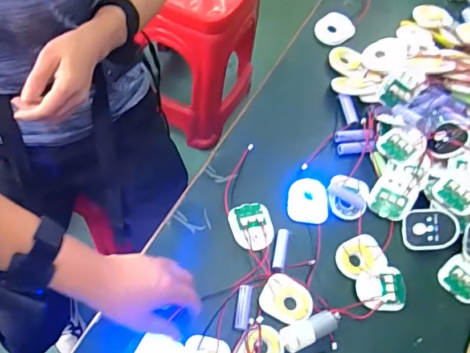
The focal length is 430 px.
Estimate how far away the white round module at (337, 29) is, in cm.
64.5
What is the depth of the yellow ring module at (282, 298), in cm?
49.2
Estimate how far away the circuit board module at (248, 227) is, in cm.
52.2
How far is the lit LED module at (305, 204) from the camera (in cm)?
54.2
